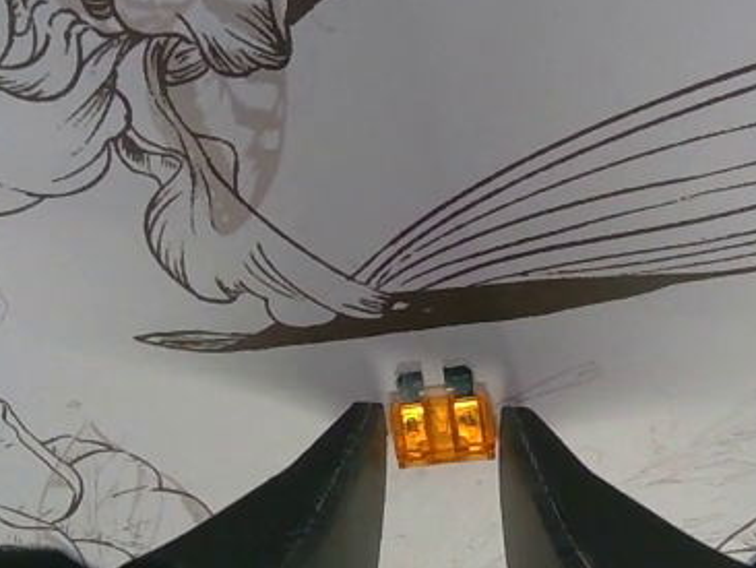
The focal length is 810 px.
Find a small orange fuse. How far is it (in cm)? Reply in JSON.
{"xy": [445, 428], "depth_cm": 14.9}
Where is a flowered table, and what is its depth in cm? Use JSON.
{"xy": [715, 135], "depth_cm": 13.0}
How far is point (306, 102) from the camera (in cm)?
13.0
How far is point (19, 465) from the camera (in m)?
0.16
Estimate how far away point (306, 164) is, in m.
0.13
